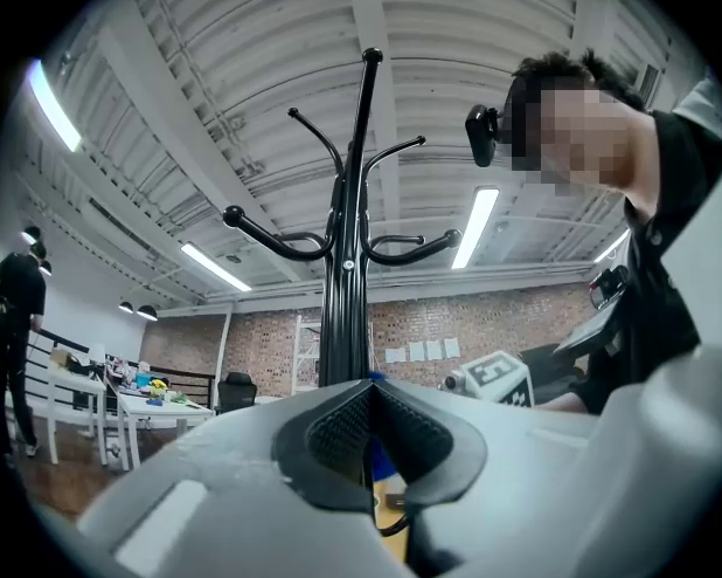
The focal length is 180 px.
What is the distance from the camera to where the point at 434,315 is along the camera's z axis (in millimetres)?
2679

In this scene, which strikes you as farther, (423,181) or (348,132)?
(423,181)

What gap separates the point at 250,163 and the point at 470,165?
216.4 cm

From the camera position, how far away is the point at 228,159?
4.260 ft

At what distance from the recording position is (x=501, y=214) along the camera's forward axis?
1.847m

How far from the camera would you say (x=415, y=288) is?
9.609ft

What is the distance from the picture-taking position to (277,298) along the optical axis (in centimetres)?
337.7

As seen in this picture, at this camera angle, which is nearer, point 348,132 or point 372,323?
point 348,132

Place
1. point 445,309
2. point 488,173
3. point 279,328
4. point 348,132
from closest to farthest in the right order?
point 348,132 < point 488,173 < point 445,309 < point 279,328

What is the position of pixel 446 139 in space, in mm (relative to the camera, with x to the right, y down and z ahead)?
(743, -1336, 1194)

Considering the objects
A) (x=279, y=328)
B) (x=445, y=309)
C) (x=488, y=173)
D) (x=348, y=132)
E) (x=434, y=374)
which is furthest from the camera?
(x=279, y=328)

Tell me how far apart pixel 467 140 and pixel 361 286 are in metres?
1.911

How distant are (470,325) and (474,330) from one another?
0.105 meters

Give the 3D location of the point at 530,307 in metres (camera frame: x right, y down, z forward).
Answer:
(2.986, 0.309, 2.336)

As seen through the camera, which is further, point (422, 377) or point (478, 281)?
point (478, 281)

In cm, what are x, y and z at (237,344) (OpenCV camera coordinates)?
(-251.9, 111.5, 312.5)

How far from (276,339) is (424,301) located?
8.912 feet

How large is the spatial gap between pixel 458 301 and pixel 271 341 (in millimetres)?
3381

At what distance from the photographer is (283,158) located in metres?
1.392

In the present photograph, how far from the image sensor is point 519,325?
7.465ft

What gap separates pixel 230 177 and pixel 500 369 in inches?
88.97

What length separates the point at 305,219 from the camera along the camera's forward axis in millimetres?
2100

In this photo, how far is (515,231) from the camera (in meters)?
1.770
